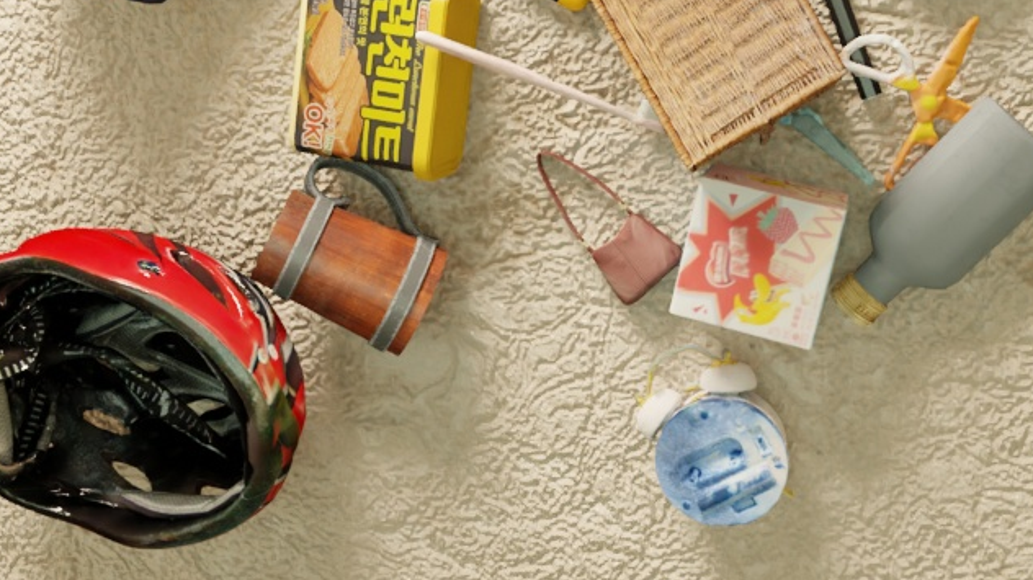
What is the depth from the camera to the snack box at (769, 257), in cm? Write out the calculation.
Edge pixels: (777, 180), (741, 332)
True size across the view ≈ 10.1 cm
Size in pixels = √((777 − 741)² + (332 − 180)²) = 156 px
Focal length ≈ 1500 px
Distance from the camera = focal length × true size ÷ size in pixels = 1500 × 10.1 ÷ 156 = 97.1 cm
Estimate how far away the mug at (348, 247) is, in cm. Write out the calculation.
Edge pixels: (280, 212), (433, 292)
True size across the view ≈ 11.7 cm
Size in pixels = √((433 − 280)² + (292 − 212)²) = 173 px
Distance from the camera = focal length × true size ÷ size in pixels = 1500 × 11.7 ÷ 173 = 101.4 cm
